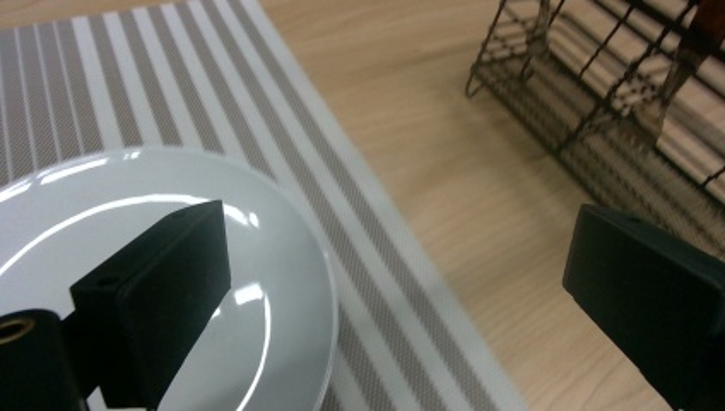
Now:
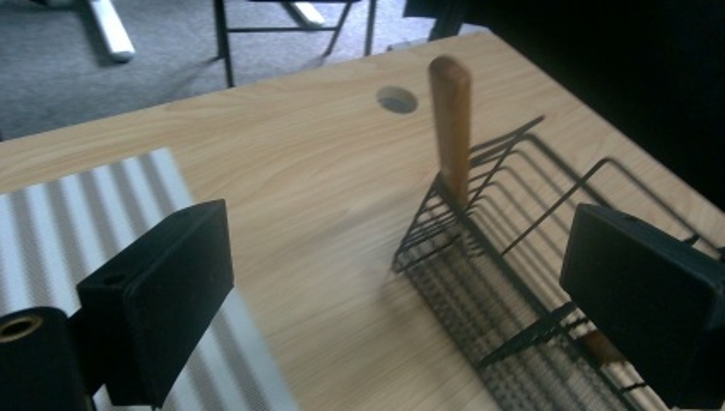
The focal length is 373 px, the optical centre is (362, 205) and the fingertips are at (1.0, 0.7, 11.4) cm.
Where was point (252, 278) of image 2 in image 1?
[332, 88]
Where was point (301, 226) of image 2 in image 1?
[377, 56]
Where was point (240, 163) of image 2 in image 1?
[318, 7]
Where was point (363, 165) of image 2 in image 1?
[434, 18]
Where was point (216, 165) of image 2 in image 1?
[295, 7]
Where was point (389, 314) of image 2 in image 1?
[463, 127]
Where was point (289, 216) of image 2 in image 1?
[366, 48]
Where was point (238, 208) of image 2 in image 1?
[318, 38]
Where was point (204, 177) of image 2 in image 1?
[285, 14]
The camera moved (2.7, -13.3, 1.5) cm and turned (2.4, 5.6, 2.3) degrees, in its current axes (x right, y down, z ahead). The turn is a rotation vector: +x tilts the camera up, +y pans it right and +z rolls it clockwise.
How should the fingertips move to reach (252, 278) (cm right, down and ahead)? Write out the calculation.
Same point in image 1: (332, 88)
Lens distortion: small
Corrected for the turn = (332, 88) rotated by (-2.4, -5.6, -2.3) degrees = (291, 106)
Parallax in y = 106 - 278 = -172 px
Pixels from centre = 106 - 205 = -99 px
Depth = (focal length * move down - pixels from centre * move ahead) / parallax = (373 * (-13.3) - (-99) * 1.5) / (-172) = (-4960.9 - (-148.5)) / (-172) = -4812.4 / (-172) = 28.0 cm
Right of the camera = (x - centre x) * depth / focal length = (252 - 362) * 28.0 / 373 = -8.3 cm
Down from the camera = (y - centre y) * depth / focal length = (278 - 205) * 28.0 / 373 = 5.5 cm
From the fingertips = (right, down, depth) - fingertips = (-8.3, 5.5, 28.0) - (1.0, 0.7, 11.4) = (-9.3, 4.8, 16.6) cm
Would closing now pinch that exact spot? no
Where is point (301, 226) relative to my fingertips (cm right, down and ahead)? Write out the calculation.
Same point in image 1: (377, 56)
Lens distortion: small
Corrected for the turn = (377, 56) rotated by (-2.4, -5.6, -2.3) degrees = (335, 74)
Parallax in y = 74 - 226 = -152 px
Pixels from centre = 74 - 205 = -131 px
Depth = (focal length * move down - pixels from centre * move ahead) / parallax = (373 * (-13.3) - (-131) * 1.5) / (-152) = (-4960.9 - (-196.5)) / (-152) = -4764.4 / (-152) = 31.3 cm
Right of the camera = (x - centre x) * depth / focal length = (301 - 362) * 31.3 / 373 = -5.1 cm
Down from the camera = (y - centre y) * depth / focal length = (226 - 205) * 31.3 / 373 = 1.8 cm
From the fingertips = (right, down, depth) - fingertips = (-5.1, 1.8, 31.3) - (1.0, 0.7, 11.4) = (-6.1, 1.1, 19.9) cm
Would closing now pinch that exact spot? no
